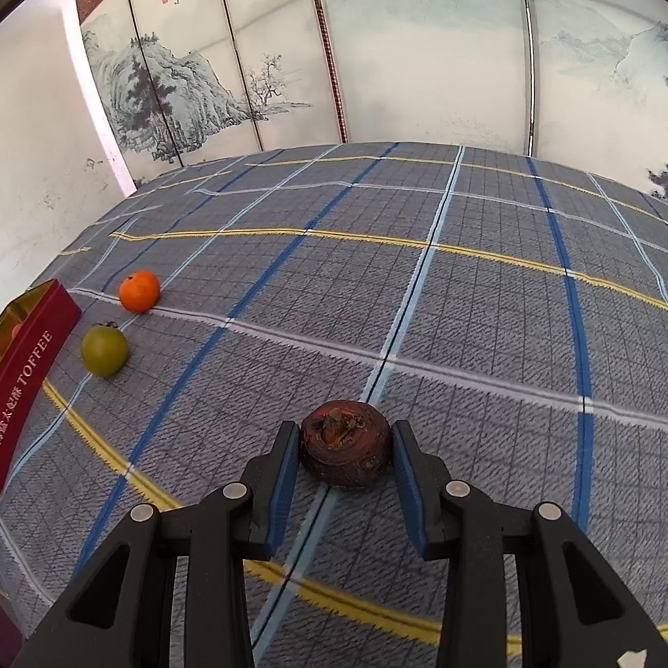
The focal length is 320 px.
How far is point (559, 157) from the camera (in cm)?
51.5
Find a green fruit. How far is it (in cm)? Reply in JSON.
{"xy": [104, 351], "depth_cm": 16.5}
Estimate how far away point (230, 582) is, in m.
0.048
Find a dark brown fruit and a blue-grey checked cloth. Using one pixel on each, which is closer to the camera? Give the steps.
Dark brown fruit: pixel (346, 443), depth ≈ 10.9 cm
Blue-grey checked cloth: pixel (474, 309), depth ≈ 17.0 cm
Comparison: 10.9 < 17.0
Closer to the camera: dark brown fruit
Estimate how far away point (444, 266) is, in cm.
19.8
